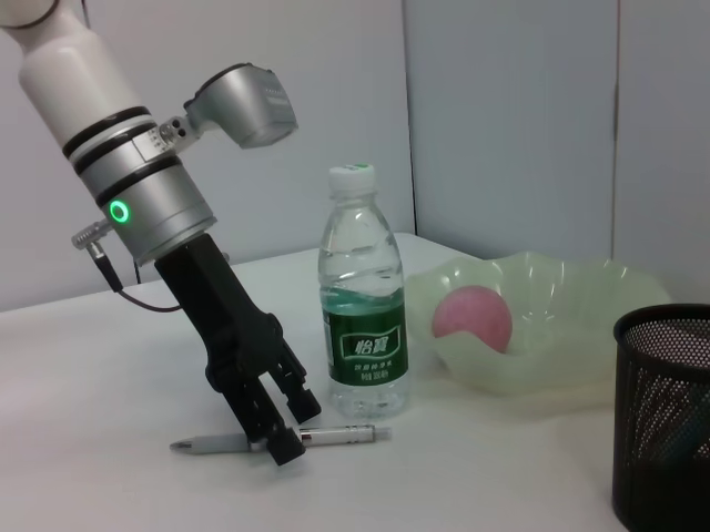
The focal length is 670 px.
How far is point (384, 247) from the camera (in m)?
0.46
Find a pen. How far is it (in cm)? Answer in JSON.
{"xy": [345, 436], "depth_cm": 45.4}
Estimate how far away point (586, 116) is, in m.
0.66
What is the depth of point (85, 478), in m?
0.44
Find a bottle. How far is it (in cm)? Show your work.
Pixel: (363, 305)
Endpoints: (353, 165), (370, 418)
Apparent span = √((370 - 353)² + (418 - 165)²) = 254 px
Actual span ≈ 18.0 cm
Distance = focal length × actual span / apparent span = 670 × 18.0 / 254 = 47.5 cm
